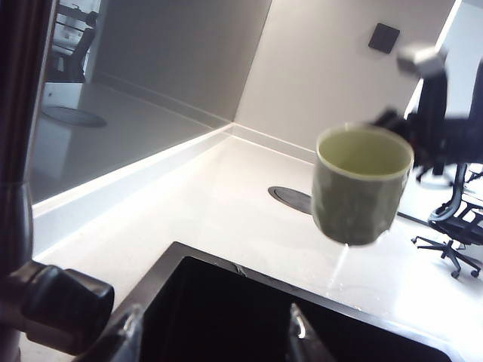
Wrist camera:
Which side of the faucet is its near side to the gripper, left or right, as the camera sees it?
Right
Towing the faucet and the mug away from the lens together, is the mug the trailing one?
No
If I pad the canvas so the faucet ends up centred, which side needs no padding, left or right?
Right
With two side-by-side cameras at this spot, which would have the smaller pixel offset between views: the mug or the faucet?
The mug
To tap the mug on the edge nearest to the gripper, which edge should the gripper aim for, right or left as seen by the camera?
Left
